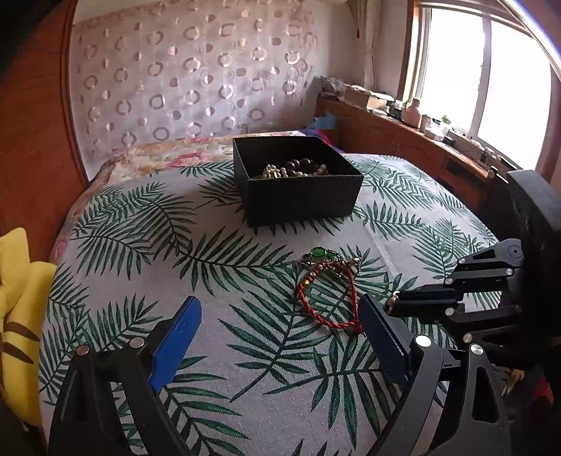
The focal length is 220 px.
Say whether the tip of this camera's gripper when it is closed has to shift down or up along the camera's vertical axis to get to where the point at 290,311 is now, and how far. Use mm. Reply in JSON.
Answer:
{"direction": "down", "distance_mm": 21}

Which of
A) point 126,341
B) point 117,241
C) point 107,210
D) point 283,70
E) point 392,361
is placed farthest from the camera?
point 283,70

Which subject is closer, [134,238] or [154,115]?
[134,238]

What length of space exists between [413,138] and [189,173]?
1.450 metres

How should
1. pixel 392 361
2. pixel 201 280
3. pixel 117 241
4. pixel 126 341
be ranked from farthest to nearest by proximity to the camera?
pixel 117 241 > pixel 201 280 > pixel 126 341 > pixel 392 361

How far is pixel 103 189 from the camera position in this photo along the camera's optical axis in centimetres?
26.9

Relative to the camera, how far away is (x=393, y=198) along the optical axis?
30.0 centimetres

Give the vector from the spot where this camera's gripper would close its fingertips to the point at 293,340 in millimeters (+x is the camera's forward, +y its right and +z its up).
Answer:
(11, 10, -37)

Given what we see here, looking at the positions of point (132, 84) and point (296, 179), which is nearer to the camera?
point (296, 179)

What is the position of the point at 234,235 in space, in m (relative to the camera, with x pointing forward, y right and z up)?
(0.214, -0.046, 0.004)

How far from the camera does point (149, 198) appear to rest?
9.97 inches

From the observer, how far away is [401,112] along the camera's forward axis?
140.9cm

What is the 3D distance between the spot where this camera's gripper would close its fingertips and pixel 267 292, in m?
0.041

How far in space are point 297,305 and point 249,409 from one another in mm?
87

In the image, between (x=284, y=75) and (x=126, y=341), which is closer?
(x=126, y=341)

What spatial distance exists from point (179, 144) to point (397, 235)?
132.9 centimetres

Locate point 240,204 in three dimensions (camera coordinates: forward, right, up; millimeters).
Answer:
(252, -47, 41)

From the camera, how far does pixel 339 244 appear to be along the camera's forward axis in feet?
0.709

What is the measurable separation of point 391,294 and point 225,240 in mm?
166

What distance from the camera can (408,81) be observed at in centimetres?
131.0

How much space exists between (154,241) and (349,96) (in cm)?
201.2

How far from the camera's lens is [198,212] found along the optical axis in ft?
0.777

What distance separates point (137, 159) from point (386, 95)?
6.413 ft

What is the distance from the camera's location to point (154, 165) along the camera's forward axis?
3.083 ft

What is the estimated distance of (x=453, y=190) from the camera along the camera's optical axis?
3.220ft

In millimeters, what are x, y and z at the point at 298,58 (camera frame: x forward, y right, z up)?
(1536, 173, 1741)

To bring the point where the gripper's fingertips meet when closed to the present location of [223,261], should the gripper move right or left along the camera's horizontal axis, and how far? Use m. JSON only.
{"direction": "left", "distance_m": 0.051}
